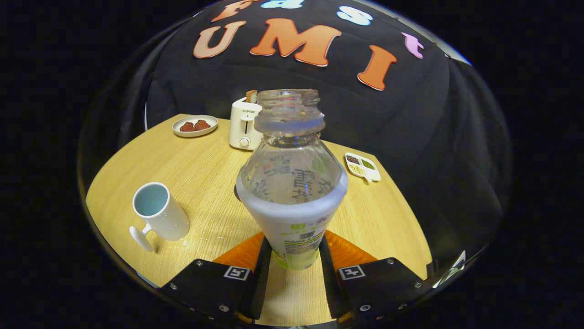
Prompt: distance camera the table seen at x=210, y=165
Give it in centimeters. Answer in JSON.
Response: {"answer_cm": 36.1}

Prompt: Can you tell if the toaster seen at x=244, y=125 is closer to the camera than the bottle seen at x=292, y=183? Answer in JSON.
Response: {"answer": false}

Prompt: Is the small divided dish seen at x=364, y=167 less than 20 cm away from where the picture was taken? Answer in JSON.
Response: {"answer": false}

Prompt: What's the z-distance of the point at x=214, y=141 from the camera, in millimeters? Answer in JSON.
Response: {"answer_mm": 459}

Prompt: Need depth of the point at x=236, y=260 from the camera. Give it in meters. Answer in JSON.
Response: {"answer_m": 0.085}

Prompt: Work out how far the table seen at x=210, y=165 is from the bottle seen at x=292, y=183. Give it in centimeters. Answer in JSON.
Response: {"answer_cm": 37.6}

